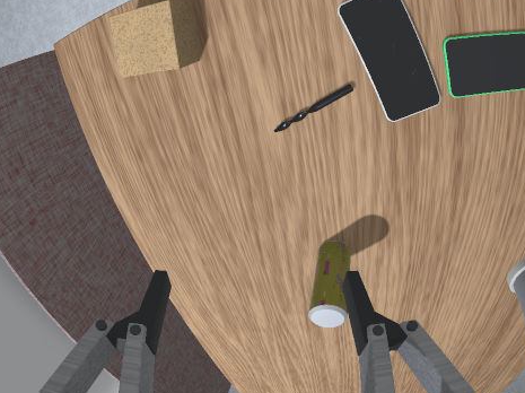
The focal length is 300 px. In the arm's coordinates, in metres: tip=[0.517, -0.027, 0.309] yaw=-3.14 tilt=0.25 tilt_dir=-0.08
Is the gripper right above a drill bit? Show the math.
Drill bit: at (316, 106)
Going straight down, the gripper lands at: (314, 102)
Offset right in the picture ≈ 0.004 m
Offset up in the picture ≈ -0.003 m
Picture right, in the arm's axes = (cos(yaw), sin(yaw)) = (cos(-3.14), sin(-3.14)) = (-1.000, -0.002)
Picture up, in the arm's axes = (-sin(yaw), cos(yaw)) = (0.002, -1.000)
Move = offset right × picture right + offset up × picture up = 0.004 × (-1.000, -0.002) + (-0.003) × (0.002, -1.000) = (-0.004, 0.003) m
Target = tip + move = (0.517, -0.027) + (-0.004, 0.003) = (0.513, -0.024) m
Length of the move = √((-0.004)² + 0.003²) = 0.005 m
Lined up (within 0.02 m)? 0.005 < 0.02, so yes
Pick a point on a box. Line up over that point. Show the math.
Box: at (155, 37)
Going straight down, the gripper lands at: (314, 102)
Offset right in the picture ≈ -0.181 m
Offset up in the picture ≈ 0.083 m
Picture right, in the arm's axes = (cos(yaw), sin(yaw)) = (cos(-3.14), sin(-3.14)) = (-1.000, -0.002)
Picture up, in the arm's axes = (-sin(yaw), cos(yaw)) = (0.002, -1.000)
Move = offset right × picture right + offset up × picture up = -0.181 × (-1.000, -0.002) + 0.083 × (0.002, -1.000) = (0.181, -0.083) m
Target = tip + move = (0.517, -0.027) + (0.181, -0.083) = (0.698, -0.110) m
Length of the move = √(0.181² + (-0.083)²) = 0.199 m
Lined up before moving (within 0.02 m)? 0.199 ≥ 0.02, so no
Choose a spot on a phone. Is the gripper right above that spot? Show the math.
Phone: at (391, 52)
Going straight down, the gripper lands at: (314, 102)
Offset right in the picture ≈ 0.084 m
Offset up in the picture ≈ 0.075 m
Picture right, in the arm's axes = (cos(yaw), sin(yaw)) = (cos(-3.14), sin(-3.14)) = (-1.000, -0.002)
Picture up, in the arm's axes = (-sin(yaw), cos(yaw)) = (0.002, -1.000)
Move = offset right × picture right + offset up × picture up = 0.084 × (-1.000, -0.002) + 0.075 × (0.002, -1.000) = (-0.084, -0.075) m
Target = tip + move = (0.517, -0.027) + (-0.084, -0.075) = (0.433, -0.102) m
Length of the move = √((-0.084)² + (-0.075)²) = 0.113 m
Lined up (within 0.02 m)? 0.113 ≥ 0.02, so no
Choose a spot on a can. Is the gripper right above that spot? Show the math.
Can: at (330, 285)
Going straight down, the gripper lands at: (314, 102)
Offset right in the picture ≈ 0.055 m
Offset up in the picture ≈ -0.213 m
Picture right, in the arm's axes = (cos(yaw), sin(yaw)) = (cos(-3.14), sin(-3.14)) = (-1.000, -0.002)
Picture up, in the arm's axes = (-sin(yaw), cos(yaw)) = (0.002, -1.000)
Move = offset right × picture right + offset up × picture up = 0.055 × (-1.000, -0.002) + (-0.213) × (0.002, -1.000) = (-0.055, 0.213) m
Target = tip + move = (0.517, -0.027) + (-0.055, 0.213) = (0.462, 0.186) m
Length of the move = √((-0.055)² + 0.213²) = 0.220 m
Lined up (within 0.02 m)? 0.220 ≥ 0.02, so no
